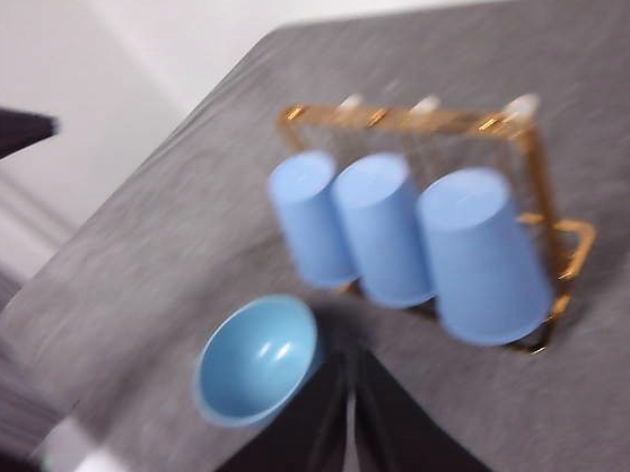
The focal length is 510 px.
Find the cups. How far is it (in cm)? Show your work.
Pixel: (480, 271)
Edge pixels: (447, 175), (510, 341)
Span in the image = √((510 - 447)² + (341 - 175)²) = 178 px
Physical span ≈ 12.3 cm
Distance from the camera = focal length × physical span / span in the image = 510 × 12.3 / 178 = 35.2 cm
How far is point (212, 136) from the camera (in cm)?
86.7
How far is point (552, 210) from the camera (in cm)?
35.0
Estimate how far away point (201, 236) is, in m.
0.690
